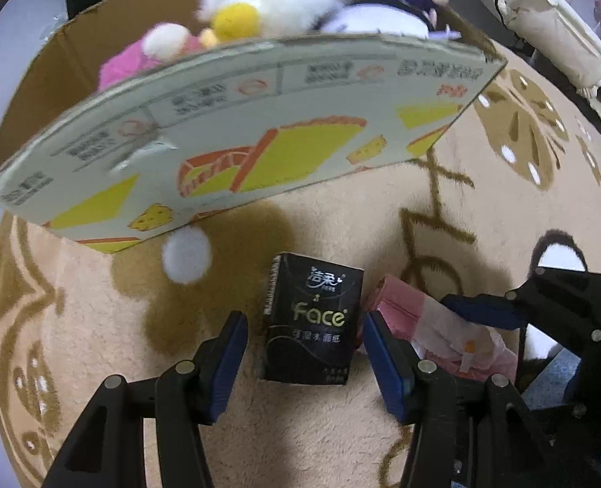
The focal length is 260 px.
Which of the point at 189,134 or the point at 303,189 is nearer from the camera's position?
the point at 189,134

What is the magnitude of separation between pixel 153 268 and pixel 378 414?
0.165m

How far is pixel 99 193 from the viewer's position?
80 millimetres

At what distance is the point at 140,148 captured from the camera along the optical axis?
2.79 inches

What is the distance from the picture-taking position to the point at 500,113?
0.213 m

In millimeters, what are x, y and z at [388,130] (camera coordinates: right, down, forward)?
(47, -61, 124)

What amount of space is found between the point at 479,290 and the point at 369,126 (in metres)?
0.140

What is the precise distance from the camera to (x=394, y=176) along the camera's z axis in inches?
6.81

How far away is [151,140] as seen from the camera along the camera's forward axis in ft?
0.230

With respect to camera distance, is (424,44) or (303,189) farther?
(303,189)

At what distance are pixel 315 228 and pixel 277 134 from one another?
0.071 meters

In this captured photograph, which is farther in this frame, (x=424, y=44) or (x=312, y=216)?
(x=312, y=216)

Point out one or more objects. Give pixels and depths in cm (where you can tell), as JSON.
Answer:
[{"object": "large cardboard box", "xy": [246, 143], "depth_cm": 9.7}, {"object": "yellow ball", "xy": [236, 23]}, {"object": "beige carpet", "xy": [393, 227], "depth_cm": 16.2}, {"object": "black tissue pack", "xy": [312, 319], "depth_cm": 12.2}]

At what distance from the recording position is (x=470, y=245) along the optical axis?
0.165 m

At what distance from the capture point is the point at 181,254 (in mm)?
145

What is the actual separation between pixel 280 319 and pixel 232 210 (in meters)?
0.074

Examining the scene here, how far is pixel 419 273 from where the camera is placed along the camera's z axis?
15.6cm

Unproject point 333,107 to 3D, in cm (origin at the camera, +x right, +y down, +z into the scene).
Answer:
(1.2, -5.4, 9.1)
